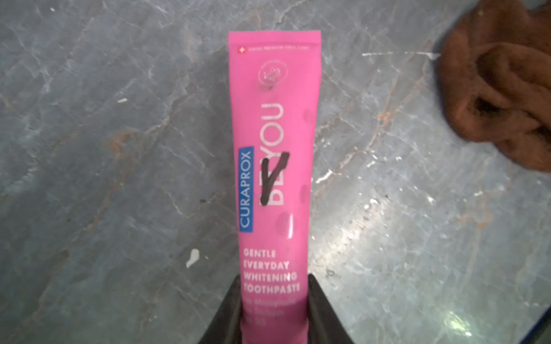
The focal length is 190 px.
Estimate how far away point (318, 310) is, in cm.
6.9
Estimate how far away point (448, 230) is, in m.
0.138
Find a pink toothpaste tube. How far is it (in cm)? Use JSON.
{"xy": [273, 148], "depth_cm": 7.8}
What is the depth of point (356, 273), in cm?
13.0
